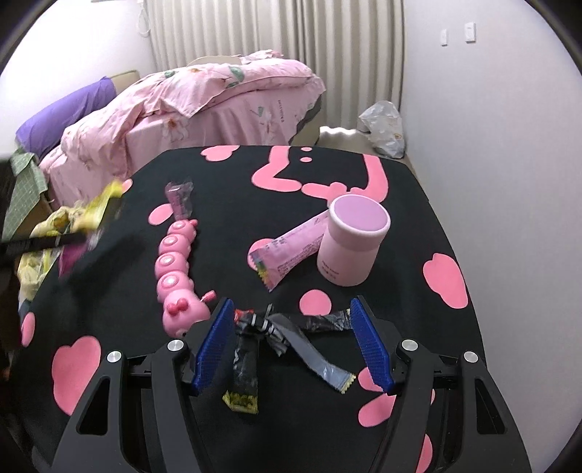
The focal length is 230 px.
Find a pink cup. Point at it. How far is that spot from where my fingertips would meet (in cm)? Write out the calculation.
Where the fingertips would meet: pixel (293, 306), depth ≈ 12.9 cm
Pink cup: pixel (358, 224), depth ≈ 15.8 cm
Ahead = object depth − fingertip depth = 15.8 − 12.9 = 2.9 cm
Right of the fingertips ≈ 4.8 cm
Down from the fingertips ≈ -5.1 cm
Distance = √(ahead² + right² + down²) = √(2.9² + 4.8² + (-5.1)²) = 7.6 cm
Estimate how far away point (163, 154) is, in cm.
40.4
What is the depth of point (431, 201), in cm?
99.7
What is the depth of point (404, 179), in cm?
33.9
